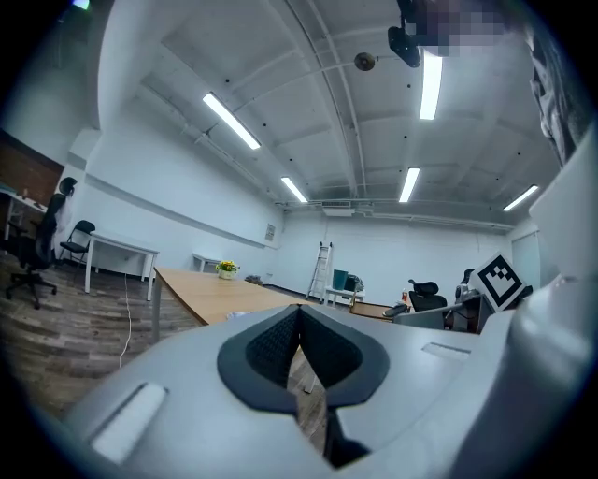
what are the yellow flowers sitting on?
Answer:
the wooden table
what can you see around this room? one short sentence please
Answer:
there are tables, office chairs, a ladder, some yellow flowers and long ceiling lights.
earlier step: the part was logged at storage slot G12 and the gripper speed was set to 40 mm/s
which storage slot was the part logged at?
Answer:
slot G12
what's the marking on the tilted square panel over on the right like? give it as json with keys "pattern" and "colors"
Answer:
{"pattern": "blocky square fiducial marker", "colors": ["black", "white"]}
Looking at this photo, is the table located at 209,292 farther from the camera than the spot at pixel 238,144? Yes or no?
Answer:
No.
What's the distance between the spot at pixel 269,116 and the table located at 209,292 (metres)?
Answer:
2.88 m.
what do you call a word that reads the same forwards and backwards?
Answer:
a palindrome
